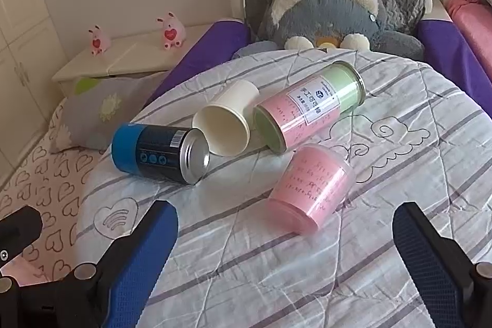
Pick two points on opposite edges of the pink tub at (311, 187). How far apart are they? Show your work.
Physical size ≈ 6.1 cm
Opposite edges: (282, 174), (336, 209)
Size in the image = sqrt((336 - 282)^2 + (209 - 174)^2) = 64 px
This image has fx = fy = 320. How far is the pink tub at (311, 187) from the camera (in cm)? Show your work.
Depth = focal length * physical size / size in the image = 320 * 6.1 / 64 = 30.5 cm
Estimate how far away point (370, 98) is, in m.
0.453
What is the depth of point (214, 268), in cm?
28.0
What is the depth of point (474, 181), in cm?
30.5
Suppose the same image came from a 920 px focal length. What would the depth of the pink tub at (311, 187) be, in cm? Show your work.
Depth = focal length * physical size / size in the image = 920 * 6.1 / 64 = 87.7 cm
